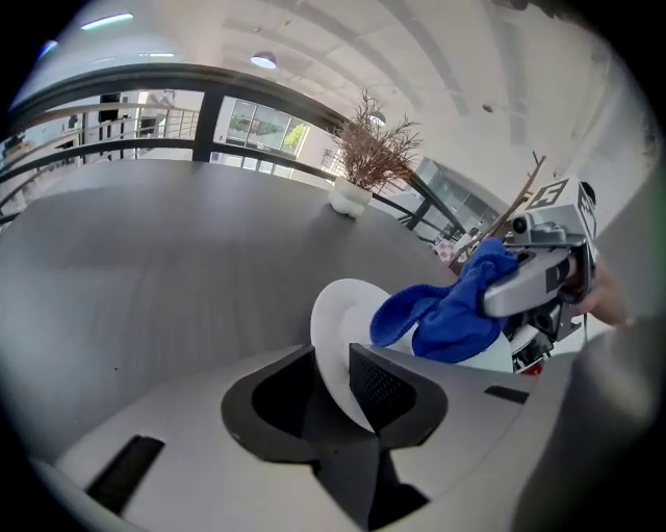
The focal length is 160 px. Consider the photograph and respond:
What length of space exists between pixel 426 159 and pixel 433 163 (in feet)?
0.960

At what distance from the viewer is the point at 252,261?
6.21 inches

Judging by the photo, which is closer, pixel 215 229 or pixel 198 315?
pixel 198 315

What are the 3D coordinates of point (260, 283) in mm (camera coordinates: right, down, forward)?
(-70, 13, 143)

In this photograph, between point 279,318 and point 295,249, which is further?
point 295,249

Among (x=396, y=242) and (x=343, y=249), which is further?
(x=396, y=242)

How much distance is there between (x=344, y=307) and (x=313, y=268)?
0.073 m

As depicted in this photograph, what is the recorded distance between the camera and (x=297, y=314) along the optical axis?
0.450 ft

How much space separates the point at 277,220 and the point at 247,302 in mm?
160

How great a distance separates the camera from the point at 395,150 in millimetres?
283

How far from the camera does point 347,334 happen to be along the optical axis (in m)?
0.129

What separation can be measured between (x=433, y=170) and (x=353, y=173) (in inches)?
221.35

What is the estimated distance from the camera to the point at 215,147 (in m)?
0.344

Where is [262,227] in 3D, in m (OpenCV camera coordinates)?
(-0.101, -0.061, 0.210)

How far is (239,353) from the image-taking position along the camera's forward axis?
0.092m

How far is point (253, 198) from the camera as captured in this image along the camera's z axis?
259 mm

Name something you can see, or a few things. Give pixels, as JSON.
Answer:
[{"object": "bunched blue cloth", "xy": [442, 317]}]

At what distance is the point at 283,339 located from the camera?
0.115 metres
